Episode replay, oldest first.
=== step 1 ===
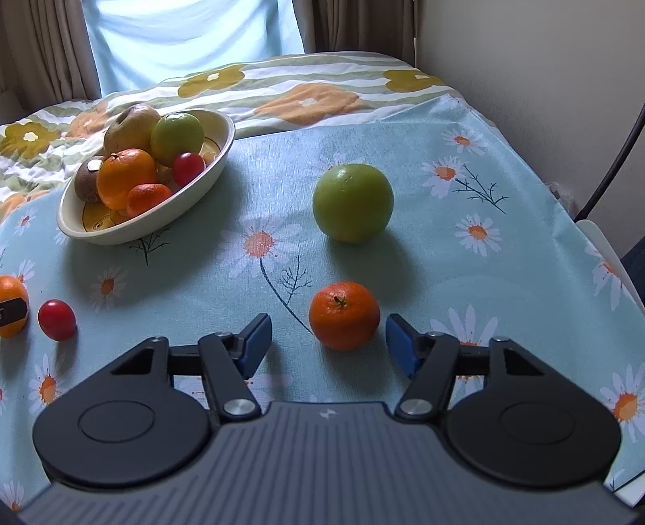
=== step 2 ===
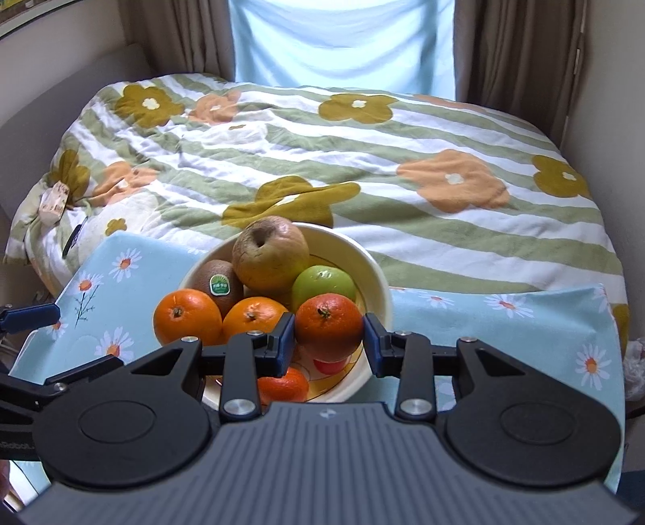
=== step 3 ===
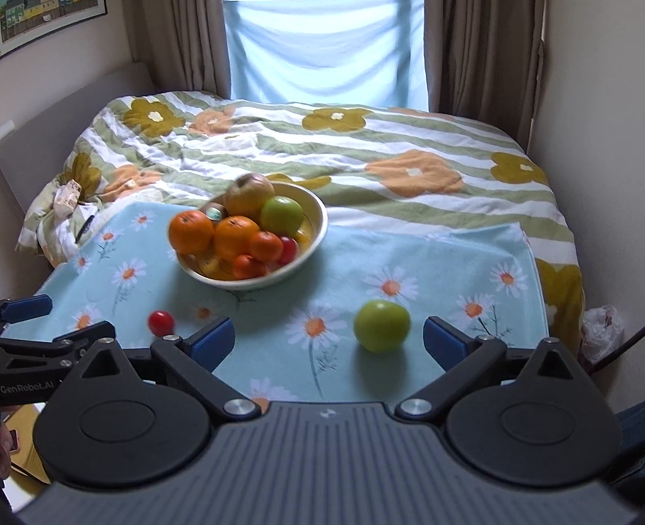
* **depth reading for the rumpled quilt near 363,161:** 89.2 centimeters.
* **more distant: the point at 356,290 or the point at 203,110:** The point at 203,110.
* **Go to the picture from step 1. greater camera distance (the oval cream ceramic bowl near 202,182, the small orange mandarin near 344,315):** The oval cream ceramic bowl.
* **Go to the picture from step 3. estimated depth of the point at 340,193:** 73.9 centimeters.
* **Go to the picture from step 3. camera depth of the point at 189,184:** 88.5 centimeters.
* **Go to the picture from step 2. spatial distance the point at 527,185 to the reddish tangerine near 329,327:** 78.4 centimeters.
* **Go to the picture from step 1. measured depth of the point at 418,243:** 20.1 centimeters.
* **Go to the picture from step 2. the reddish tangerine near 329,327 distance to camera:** 12.3 centimeters.
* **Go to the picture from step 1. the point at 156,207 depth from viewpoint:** 18.4 centimeters.
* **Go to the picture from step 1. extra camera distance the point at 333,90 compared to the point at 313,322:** 62.5 centimeters.
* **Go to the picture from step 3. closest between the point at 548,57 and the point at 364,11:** The point at 548,57.
